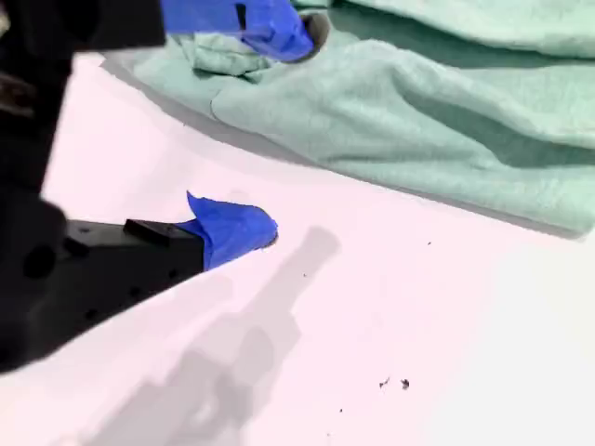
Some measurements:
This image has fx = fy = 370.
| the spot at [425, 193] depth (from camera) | 18 cm. |
